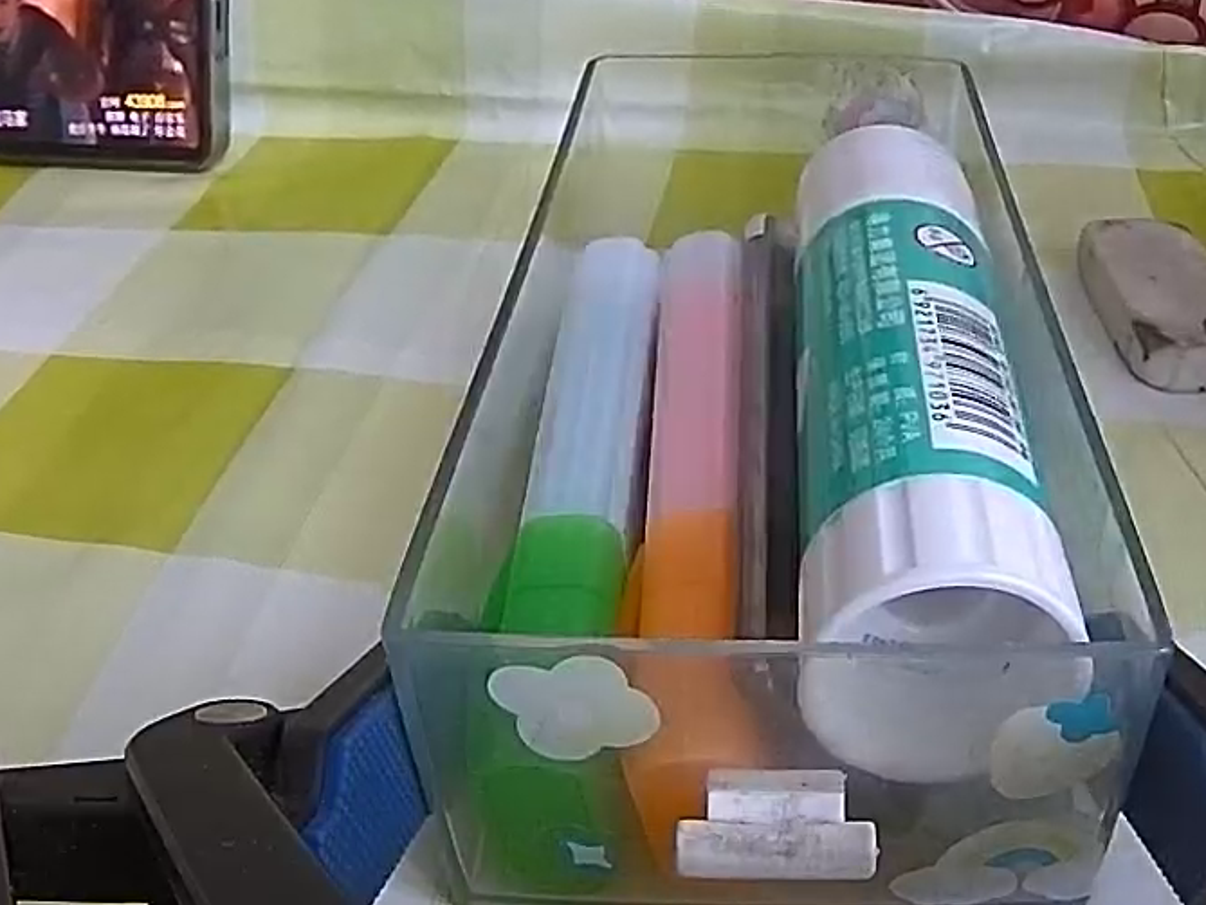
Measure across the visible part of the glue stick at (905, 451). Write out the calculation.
Actual size ≈ 2.5 cm
Opposite edges: (801, 451), (1033, 451)
Size in the image = 1033 - 801 = 232 px
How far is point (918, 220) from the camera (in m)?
0.18
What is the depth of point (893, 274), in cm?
16.6
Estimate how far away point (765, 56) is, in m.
0.32
